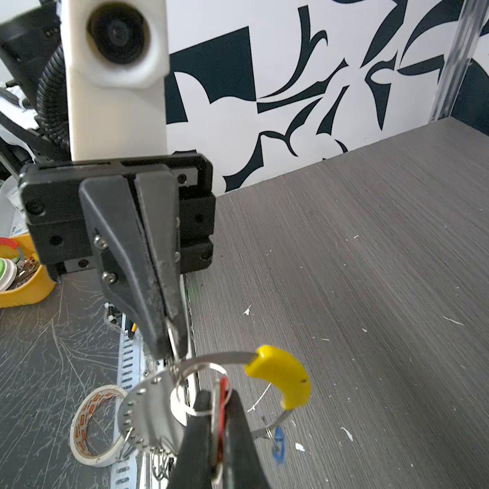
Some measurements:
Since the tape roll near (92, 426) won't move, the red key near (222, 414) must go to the left in the image to meet it.
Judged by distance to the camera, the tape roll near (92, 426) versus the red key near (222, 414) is farther.
